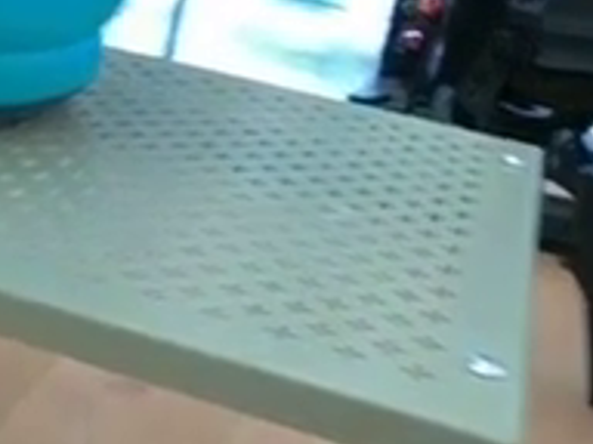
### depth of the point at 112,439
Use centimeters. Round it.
The camera is 43 cm from the point at 112,439.

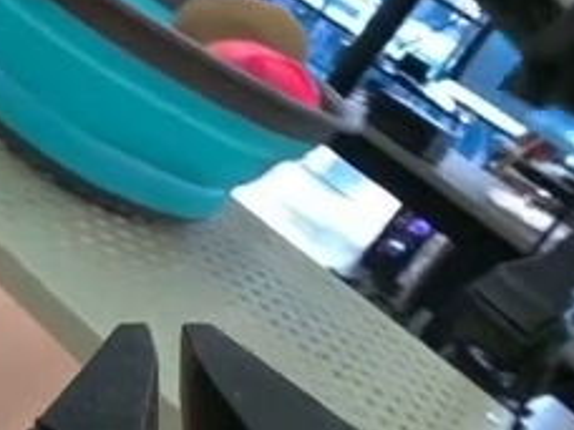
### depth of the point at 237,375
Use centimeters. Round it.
The camera is 9 cm from the point at 237,375.

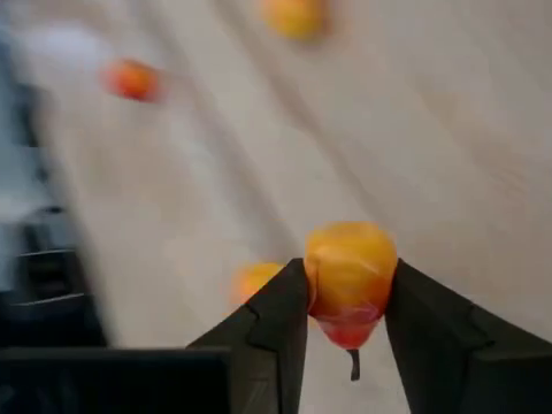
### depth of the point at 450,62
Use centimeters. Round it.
The camera is 16 cm from the point at 450,62.

